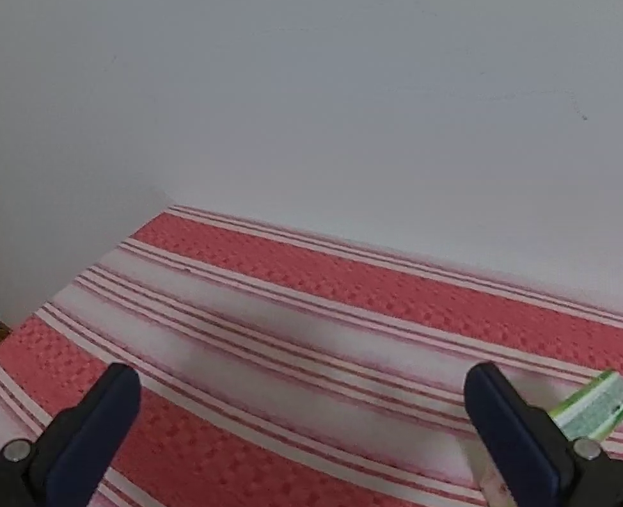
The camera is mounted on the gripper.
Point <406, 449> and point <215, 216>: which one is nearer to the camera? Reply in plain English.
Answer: Point <406, 449> is the nearer one.
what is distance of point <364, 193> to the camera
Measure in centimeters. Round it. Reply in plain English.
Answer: That's 31 centimeters.
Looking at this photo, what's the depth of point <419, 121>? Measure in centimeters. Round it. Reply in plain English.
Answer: Close to 27 centimeters.
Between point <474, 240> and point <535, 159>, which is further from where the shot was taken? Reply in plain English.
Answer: It's point <474, 240>.
